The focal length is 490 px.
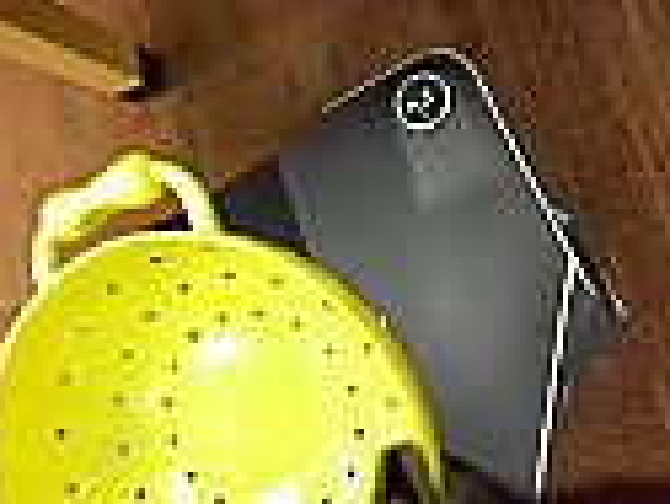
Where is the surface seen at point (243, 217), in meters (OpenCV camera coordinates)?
(-0.111, -0.043, 0.592)

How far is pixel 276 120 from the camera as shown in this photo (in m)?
0.844

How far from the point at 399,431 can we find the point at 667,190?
0.626 metres

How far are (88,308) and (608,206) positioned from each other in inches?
25.83

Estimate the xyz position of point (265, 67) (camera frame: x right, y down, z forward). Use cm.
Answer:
(-12.1, -32.3, 84.7)

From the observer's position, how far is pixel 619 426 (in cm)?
63.9

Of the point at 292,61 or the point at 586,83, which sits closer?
the point at 586,83

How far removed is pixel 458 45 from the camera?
706 millimetres

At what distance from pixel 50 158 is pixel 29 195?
4.42 inches

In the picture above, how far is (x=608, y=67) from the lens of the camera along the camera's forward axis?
62.8cm

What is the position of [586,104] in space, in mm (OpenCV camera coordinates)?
(336, -197, 640)

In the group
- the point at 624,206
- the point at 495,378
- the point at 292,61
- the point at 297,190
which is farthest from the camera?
the point at 292,61

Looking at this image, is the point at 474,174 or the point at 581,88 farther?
the point at 581,88

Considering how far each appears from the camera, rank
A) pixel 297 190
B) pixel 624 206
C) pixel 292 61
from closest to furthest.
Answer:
pixel 297 190 → pixel 624 206 → pixel 292 61

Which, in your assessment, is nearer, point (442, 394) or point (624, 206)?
point (442, 394)

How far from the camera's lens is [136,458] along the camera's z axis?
0.514 ft

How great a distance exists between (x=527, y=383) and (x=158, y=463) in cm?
34.3

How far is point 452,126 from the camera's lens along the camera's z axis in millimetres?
453

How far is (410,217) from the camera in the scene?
46.7cm

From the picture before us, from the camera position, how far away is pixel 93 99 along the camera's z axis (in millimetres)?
1022

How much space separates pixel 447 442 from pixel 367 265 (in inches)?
7.10

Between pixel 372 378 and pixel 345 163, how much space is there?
36.7cm

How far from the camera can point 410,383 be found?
0.482 ft
